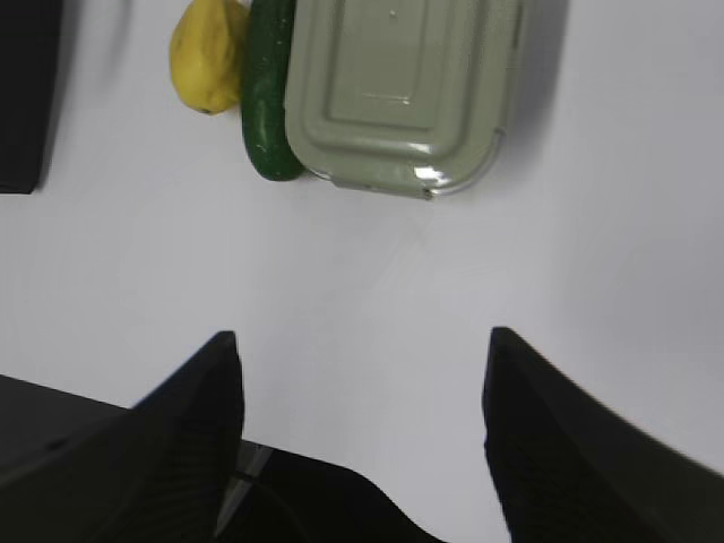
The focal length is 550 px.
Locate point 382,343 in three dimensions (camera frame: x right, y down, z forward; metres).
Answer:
(0.010, 0.051, 0.306)

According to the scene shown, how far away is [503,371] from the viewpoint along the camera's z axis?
10.2cm

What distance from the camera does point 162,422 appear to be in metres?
0.082

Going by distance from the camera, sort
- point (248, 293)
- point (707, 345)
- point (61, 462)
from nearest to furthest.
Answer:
point (61, 462)
point (707, 345)
point (248, 293)

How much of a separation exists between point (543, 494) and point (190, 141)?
0.317 metres

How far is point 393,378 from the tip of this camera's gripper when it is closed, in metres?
0.190

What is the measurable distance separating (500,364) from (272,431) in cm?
25.9

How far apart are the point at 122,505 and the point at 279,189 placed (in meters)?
0.275

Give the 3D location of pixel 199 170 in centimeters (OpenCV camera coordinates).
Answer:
(-10.3, -5.1, 34.9)

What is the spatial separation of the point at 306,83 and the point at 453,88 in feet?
0.231

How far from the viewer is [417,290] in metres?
0.299

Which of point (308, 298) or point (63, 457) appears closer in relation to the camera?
point (63, 457)

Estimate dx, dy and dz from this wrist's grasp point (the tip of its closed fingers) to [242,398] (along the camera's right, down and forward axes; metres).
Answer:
(-0.024, 0.006, -0.004)

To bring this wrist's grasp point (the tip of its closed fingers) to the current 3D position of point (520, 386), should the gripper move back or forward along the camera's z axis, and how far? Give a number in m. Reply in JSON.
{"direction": "back", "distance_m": 0.027}

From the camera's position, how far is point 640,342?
259mm

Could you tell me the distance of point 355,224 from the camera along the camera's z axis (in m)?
0.311

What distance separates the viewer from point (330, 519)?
1.051 feet

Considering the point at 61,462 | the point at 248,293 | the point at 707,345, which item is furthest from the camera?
the point at 248,293

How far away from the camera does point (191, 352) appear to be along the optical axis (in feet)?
1.161

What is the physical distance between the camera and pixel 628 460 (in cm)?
7.2

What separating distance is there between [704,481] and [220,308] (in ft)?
1.009

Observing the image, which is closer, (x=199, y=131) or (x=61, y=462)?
(x=61, y=462)

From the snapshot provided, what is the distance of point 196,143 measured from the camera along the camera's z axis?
1.146ft

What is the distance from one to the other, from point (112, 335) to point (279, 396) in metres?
0.132

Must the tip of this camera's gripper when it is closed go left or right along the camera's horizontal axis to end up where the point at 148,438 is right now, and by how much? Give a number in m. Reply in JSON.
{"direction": "left", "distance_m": 0.029}

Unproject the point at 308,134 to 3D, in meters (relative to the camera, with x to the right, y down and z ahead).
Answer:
(-0.026, -0.054, 0.257)
